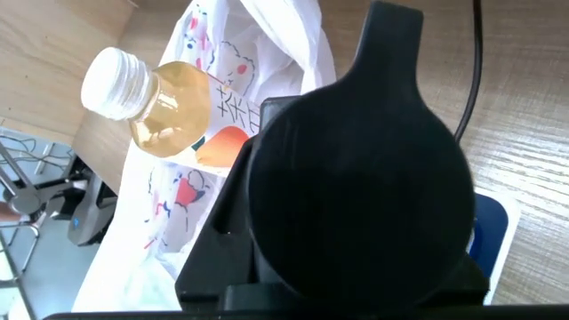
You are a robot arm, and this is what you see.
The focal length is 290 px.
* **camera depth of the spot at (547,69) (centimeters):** 20
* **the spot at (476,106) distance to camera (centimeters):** 22
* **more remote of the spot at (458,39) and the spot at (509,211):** spot at (458,39)
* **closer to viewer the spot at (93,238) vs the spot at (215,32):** spot at (215,32)
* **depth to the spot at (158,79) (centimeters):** 19
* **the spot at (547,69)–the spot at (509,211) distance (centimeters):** 11
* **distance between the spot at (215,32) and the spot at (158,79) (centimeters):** 14
